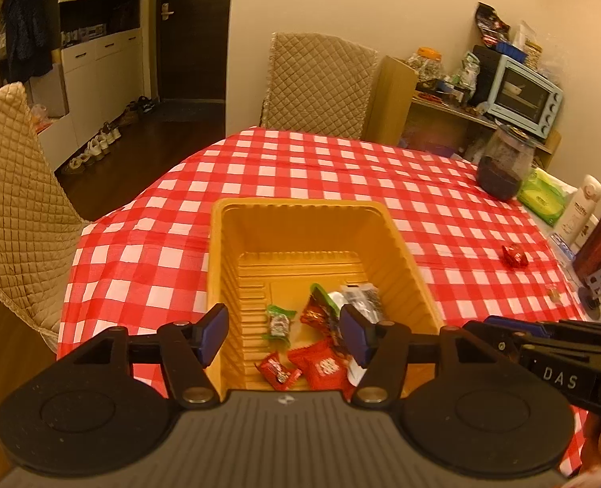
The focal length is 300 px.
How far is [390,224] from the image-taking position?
0.347m

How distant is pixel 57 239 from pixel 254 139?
2.193ft

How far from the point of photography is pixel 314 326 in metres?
0.293

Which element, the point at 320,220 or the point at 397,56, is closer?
the point at 320,220

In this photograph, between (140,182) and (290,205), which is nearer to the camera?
(290,205)

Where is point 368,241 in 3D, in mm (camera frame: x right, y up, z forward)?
(87, 3, 374)

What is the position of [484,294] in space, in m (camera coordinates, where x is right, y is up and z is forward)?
(0.272, -0.075, 0.371)

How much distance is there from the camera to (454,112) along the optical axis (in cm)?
97.7

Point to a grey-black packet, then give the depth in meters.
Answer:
[363,300], 0.312 meters

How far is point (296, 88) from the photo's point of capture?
106.6 cm

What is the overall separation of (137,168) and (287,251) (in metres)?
1.829

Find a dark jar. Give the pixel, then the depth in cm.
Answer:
(502, 164), 53.6 cm

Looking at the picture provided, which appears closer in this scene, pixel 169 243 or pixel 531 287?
pixel 169 243

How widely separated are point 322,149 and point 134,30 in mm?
2710

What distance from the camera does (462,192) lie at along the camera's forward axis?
56.4 centimetres

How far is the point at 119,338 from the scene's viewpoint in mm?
79

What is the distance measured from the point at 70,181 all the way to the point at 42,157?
4.339 feet

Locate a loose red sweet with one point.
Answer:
[515,255]

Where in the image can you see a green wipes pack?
(544, 194)

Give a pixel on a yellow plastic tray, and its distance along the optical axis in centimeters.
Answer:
(217, 240), 28.5 centimeters

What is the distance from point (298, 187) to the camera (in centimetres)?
48.5

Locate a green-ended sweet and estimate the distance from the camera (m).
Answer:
(279,324), 0.287 m

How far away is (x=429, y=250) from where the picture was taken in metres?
0.417
